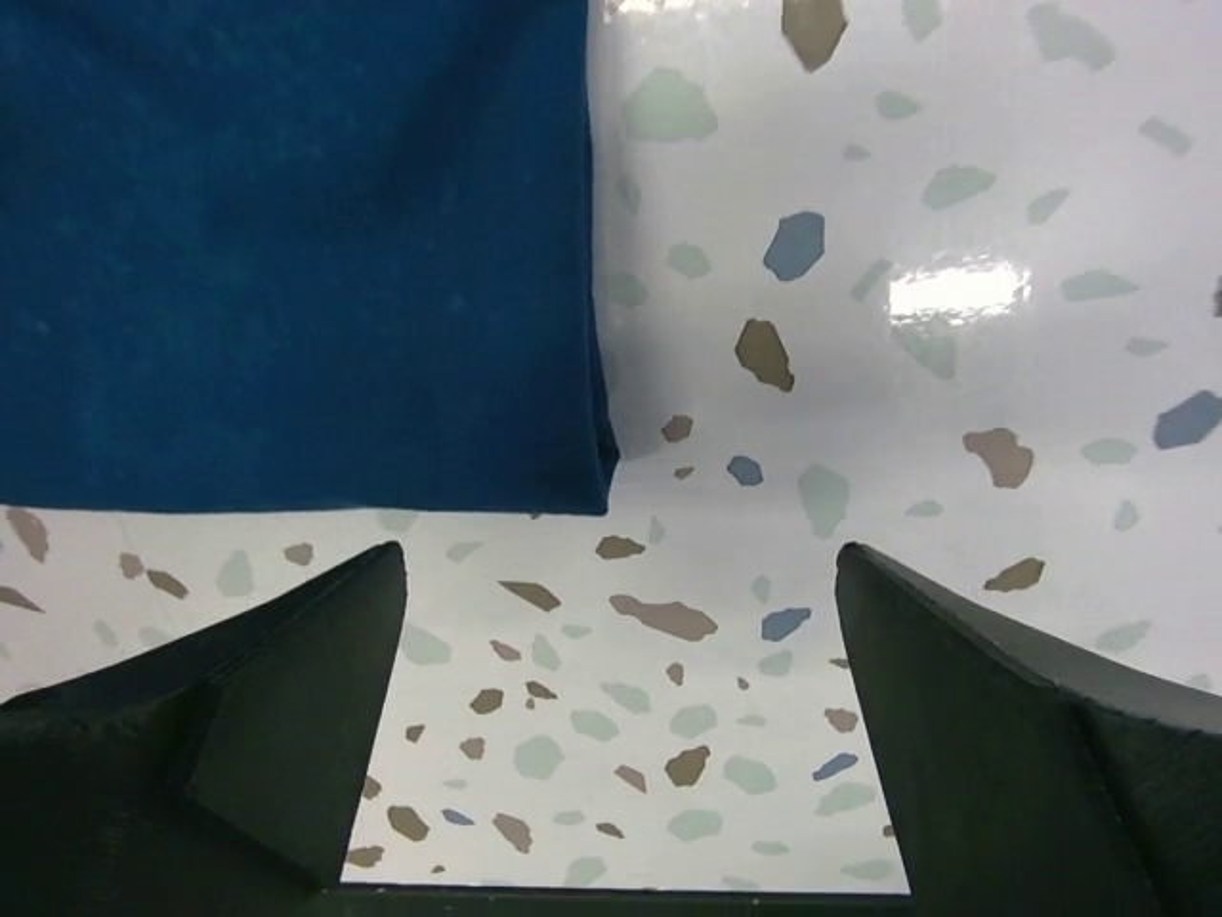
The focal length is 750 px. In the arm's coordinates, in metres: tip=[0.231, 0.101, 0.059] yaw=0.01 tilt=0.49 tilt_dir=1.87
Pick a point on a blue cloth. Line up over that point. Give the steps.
Blue cloth: at (294, 220)
Spot straight below the gripper: (650, 462)
Error right in the image ≈ -0.079 m
Error up in the image ≈ 0.061 m
Image right, in the arm's axes = (cos(yaw), sin(yaw)) = (cos(0.01), sin(0.01)) = (1.000, 0.010)
Image up, in the arm's axes = (-sin(yaw), cos(yaw)) = (-0.010, 1.000)
Move = error right * image right + error up * image up = -0.079 * (1.000, 0.010) + 0.061 * (-0.010, 1.000) = (-0.080, 0.060) m
Target = tip + move = (0.231, 0.101) + (-0.080, 0.060) = (0.151, 0.161) m
Distance to move = sqrt((-0.080)^2 + 0.060^2) = 0.100 m
Lined up already (within 0.02 m)? 0.100 >= 0.02, so no
